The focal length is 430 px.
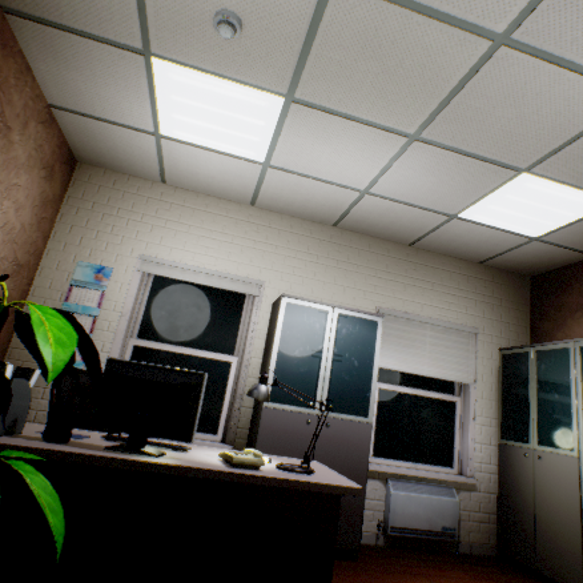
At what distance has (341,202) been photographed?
445 cm

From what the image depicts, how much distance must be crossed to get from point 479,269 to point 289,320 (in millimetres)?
2834

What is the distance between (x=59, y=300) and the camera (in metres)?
4.28

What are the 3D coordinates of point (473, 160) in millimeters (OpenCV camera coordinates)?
(1484, -1073, 3341)

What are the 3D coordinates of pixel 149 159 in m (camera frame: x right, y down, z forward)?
(-1.41, -1.34, 4.24)

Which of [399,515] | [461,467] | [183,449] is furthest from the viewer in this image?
[461,467]

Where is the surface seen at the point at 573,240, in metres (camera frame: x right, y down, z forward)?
(3.00, -0.55, 4.38)

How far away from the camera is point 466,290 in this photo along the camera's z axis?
210 inches

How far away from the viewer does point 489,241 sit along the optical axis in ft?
15.6

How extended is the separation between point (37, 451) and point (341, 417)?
2.72 m

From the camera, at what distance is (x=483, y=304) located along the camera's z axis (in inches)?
210

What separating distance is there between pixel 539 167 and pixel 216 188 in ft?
10.2

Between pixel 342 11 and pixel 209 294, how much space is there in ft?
10.5

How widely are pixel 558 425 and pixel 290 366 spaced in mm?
2647

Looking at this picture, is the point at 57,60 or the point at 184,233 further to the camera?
the point at 184,233

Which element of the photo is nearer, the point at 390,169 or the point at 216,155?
the point at 390,169

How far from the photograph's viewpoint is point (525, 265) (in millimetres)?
5242

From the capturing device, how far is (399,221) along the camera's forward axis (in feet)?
15.2

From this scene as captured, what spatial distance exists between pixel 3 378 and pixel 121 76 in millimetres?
2390

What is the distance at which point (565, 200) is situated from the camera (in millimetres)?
3670

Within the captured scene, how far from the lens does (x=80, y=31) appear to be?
9.05ft

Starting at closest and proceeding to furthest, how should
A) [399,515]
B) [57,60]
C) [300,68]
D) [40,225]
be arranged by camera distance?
[300,68]
[57,60]
[40,225]
[399,515]

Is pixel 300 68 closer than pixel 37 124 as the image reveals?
Yes
